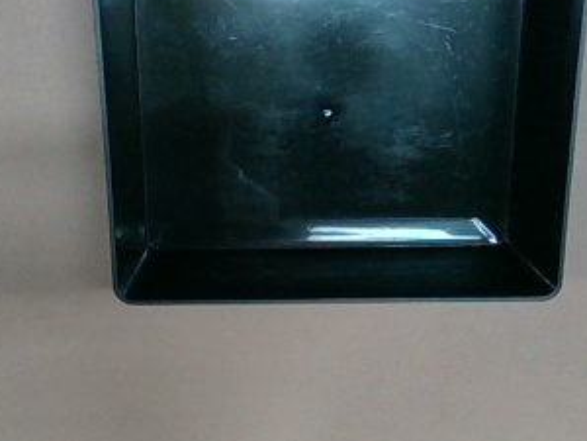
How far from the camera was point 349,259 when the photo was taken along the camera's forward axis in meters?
0.617

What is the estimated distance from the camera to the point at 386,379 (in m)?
0.677

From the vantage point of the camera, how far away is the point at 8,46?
58.6 centimetres

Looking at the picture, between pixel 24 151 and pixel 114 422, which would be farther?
pixel 114 422

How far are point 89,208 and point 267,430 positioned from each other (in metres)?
0.256

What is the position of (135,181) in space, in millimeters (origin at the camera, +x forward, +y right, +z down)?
(596, -126, -31)

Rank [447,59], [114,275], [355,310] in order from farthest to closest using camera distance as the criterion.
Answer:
1. [355,310]
2. [447,59]
3. [114,275]

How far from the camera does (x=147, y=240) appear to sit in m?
0.630

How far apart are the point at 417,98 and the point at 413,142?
3.5 centimetres

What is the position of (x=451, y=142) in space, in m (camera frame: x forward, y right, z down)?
(0.623, 0.126, -0.063)

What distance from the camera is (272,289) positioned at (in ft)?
1.833

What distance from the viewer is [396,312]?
661mm

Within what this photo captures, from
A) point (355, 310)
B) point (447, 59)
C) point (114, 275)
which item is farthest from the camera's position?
point (355, 310)

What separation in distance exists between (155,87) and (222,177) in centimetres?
9.1

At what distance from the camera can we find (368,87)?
607 millimetres

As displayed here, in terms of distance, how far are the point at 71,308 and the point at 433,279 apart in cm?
30.8

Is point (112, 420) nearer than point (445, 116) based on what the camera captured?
No

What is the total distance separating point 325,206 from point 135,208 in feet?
0.512

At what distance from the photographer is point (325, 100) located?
23.98 inches

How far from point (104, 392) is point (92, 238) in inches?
5.72

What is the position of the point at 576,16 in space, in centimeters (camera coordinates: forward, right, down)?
(51.6, 18.7, -13.5)

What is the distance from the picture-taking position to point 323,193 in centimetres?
63.0

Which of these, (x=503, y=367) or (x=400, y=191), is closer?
(x=400, y=191)
